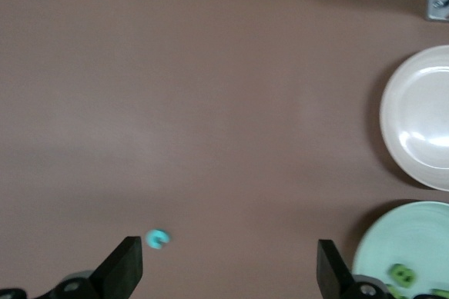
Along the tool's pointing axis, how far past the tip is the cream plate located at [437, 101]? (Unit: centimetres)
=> 26.2 centimetres
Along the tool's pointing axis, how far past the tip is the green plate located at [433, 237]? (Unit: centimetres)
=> 23.6 centimetres
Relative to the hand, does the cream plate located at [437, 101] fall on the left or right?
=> Right
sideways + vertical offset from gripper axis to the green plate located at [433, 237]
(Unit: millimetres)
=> Right: 265 millimetres / down: 93 millimetres
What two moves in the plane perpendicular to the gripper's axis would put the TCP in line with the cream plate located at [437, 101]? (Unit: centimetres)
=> Right: 27.4 centimetres / up: 9.6 centimetres
